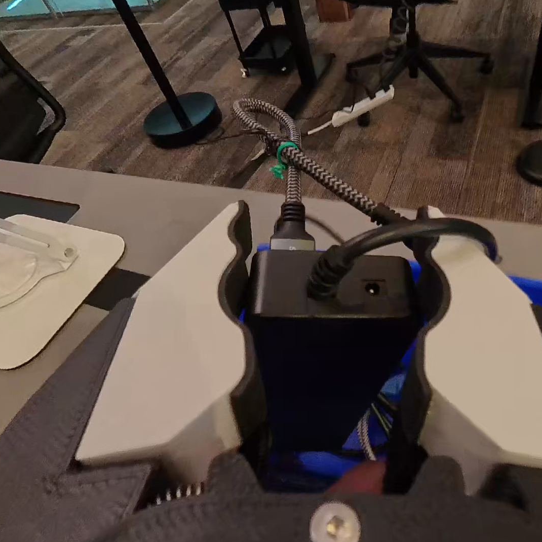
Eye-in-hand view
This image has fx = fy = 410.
### What's the straight distance from the spot at pixel (x=465, y=474) over to the spot at pixel (x=449, y=371) (centimetres)? Answer in JSON.
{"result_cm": 1.7}

### What's the straight distance from the spot at pixel (x=178, y=2) over to the spot at pixel (x=250, y=36) (centimetres)? Answer in JSON.
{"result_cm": 119.6}

### What's the straight distance from the spot at pixel (x=147, y=296) over to the spot at pixel (x=336, y=18) (centimetres)? Answer in JSON.
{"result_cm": 278.5}

### What's the depth to the spot at pixel (x=147, y=296) (centimetres)? Answer in JSON.
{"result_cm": 9.7}

### Which is the more faraway one, the spot at pixel (x=449, y=371) or the spot at pixel (x=250, y=36)? Answer in JSON.
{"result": "spot at pixel (x=250, y=36)"}

